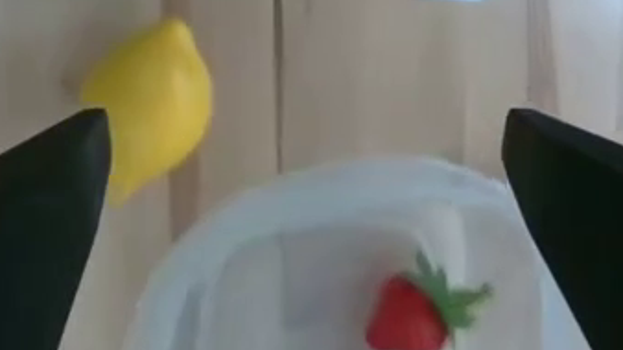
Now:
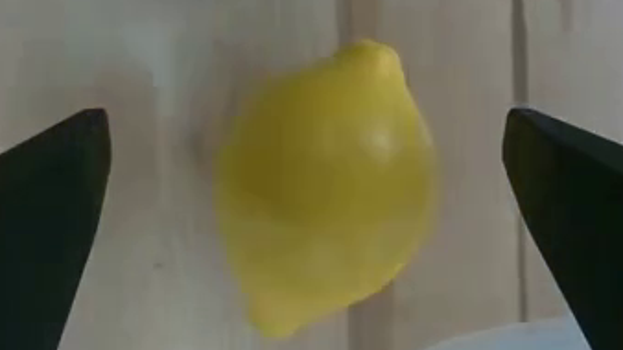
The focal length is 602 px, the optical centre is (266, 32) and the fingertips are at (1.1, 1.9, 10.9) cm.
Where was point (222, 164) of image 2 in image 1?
[84, 96]
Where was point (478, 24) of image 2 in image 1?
[252, 4]
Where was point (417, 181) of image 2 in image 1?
[200, 100]
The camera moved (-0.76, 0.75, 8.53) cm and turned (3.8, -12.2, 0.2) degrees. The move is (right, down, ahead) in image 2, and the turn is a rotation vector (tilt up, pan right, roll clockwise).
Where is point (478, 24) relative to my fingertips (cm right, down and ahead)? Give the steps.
Match in image 1: (252, 4)
Lens distortion: small
Without the rotation = (252, 4) rotated by (-3.8, 12.2, -0.2) degrees = (382, 44)
Shift in x = 382 - 478 = -96 px
Pixels from centre = 382 - 266 = 116 px
Depth = (focal length * move right - pixels from centre * move ahead) / shift = (602 * (-0.76) - 116 * 8.53) / (-96) = (-457.52 - 989.48) / (-96) = -1447 / (-96) = 15.1 cm
Right of the camera = (x - centre x) * depth / focal length = (478 - 266) * 15.1 / 602 = 5.3 cm
Down from the camera = (y - centre y) * depth / focal length = (24 - 32) * 15.1 / 602 = -0.2 cm
From the fingertips = (right, down, depth) - fingertips = (5.3, -0.2, 15.1) - (1.1, 1.9, 10.9) = (4.2, -2.1, 4.2) cm
Between the fingers? no
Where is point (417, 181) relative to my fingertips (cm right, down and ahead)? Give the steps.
Match in image 1: (200, 100)
Lens distortion: small
Without the rotation = (200, 100) rotated by (-3.8, 12.2, -0.2) degrees = (329, 141)
Shift in x = 329 - 417 = -88 px
Pixels from centre = 329 - 266 = 63 px
Depth = (focal length * move right - pixels from centre * move ahead) / shift = (602 * (-0.76) - 63 * 8.53) / (-88) = (-457.52 - 537.39) / (-88) = -994.91 / (-88) = 11.3 cm
Right of the camera = (x - centre x) * depth / focal length = (417 - 266) * 11.3 / 602 = 2.8 cm
Down from the camera = (y - centre y) * depth / focal length = (181 - 32) * 11.3 / 602 = 2.8 cm
From the fingertips = (right, down, depth) - fingertips = (2.8, 2.8, 11.3) - (1.1, 1.9, 10.9) = (1.7, 0.9, 0.4) cm
Between the fingers? maybe
